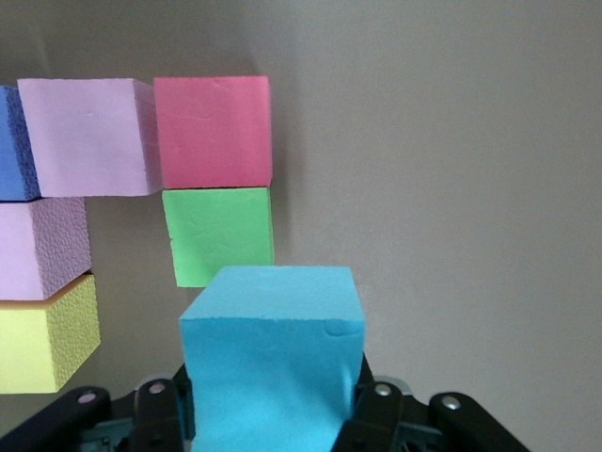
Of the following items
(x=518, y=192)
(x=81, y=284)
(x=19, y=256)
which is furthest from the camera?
(x=518, y=192)

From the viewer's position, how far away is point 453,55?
0.25m

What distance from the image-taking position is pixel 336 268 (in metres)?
0.17

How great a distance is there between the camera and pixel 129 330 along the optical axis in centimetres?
28.8

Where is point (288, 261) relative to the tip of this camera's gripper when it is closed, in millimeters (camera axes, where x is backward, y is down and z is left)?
(-117, -38, 2)

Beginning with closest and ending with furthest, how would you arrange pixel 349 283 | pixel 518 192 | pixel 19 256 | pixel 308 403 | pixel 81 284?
pixel 308 403, pixel 349 283, pixel 19 256, pixel 81 284, pixel 518 192

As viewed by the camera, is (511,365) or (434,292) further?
(511,365)

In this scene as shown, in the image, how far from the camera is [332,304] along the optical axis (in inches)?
4.96

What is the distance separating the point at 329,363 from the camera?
118 mm

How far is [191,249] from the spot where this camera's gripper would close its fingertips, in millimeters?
90

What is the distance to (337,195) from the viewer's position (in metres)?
0.27

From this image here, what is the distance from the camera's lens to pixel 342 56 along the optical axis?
247mm

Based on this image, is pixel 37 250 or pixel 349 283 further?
pixel 37 250

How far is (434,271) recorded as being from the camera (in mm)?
291

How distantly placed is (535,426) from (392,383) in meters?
0.31

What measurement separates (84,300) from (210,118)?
169 millimetres

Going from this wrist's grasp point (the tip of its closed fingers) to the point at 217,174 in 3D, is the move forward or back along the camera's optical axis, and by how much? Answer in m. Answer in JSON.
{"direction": "forward", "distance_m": 0.041}

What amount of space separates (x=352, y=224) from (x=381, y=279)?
0.05 meters

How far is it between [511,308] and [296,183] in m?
0.21

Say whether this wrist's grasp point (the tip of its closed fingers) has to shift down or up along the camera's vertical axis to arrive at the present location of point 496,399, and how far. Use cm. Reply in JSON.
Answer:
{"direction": "down", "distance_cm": 9.0}

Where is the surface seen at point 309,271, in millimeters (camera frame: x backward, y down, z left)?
(-165, 19, -3)

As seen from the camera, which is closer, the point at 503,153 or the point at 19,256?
the point at 19,256

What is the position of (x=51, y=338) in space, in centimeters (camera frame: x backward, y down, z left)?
(-22.3, 6.7, 15.6)

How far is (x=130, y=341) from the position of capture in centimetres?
29.0

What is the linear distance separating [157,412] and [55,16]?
256 millimetres

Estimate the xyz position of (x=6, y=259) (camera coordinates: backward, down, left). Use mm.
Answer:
(-205, 17, 169)

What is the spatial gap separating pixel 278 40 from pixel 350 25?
0.160ft
